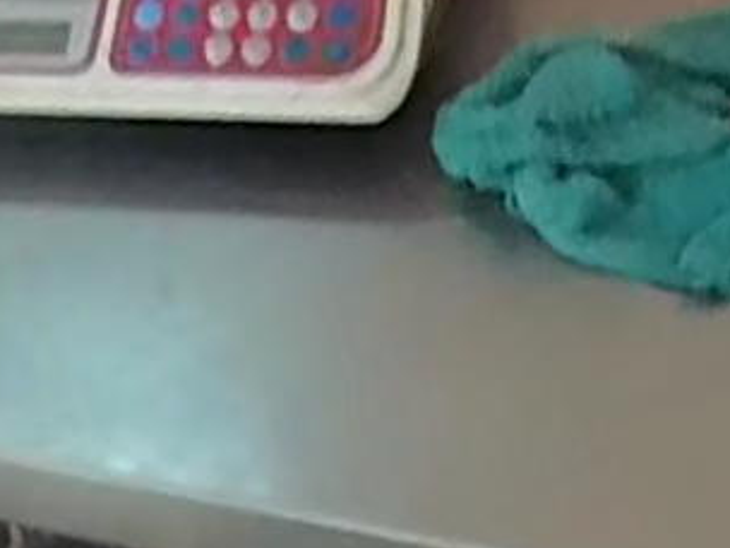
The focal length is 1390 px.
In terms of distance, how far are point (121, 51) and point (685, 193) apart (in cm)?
25.3

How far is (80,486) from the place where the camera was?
0.50 m

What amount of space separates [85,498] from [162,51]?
0.706ft

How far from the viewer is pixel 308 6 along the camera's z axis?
1.991 feet

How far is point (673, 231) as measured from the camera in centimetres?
54.3

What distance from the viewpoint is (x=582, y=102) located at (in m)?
0.56

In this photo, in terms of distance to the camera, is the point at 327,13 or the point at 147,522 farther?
the point at 327,13

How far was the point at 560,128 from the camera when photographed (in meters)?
0.56

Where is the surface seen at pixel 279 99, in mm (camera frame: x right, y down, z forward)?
(-37, -75, 598)

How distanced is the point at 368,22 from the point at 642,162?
0.13 meters

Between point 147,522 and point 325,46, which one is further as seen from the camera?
point 325,46

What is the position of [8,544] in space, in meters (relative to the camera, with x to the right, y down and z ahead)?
(-0.155, 0.117, 0.587)

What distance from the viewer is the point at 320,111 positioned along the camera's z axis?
595mm

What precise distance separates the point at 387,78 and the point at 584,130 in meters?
0.09

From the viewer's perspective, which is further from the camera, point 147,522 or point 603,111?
point 603,111

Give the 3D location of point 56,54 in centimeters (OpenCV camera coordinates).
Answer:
(-14.1, -10.0, 63.0)

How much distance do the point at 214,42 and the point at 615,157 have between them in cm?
18.2

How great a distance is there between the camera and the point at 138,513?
1.634ft

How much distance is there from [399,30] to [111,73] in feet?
0.43

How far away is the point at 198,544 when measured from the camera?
1.627 feet

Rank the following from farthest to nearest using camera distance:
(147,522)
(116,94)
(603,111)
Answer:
(116,94)
(603,111)
(147,522)

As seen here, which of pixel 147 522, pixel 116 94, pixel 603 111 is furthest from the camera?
pixel 116 94

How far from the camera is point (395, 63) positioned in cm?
58.9
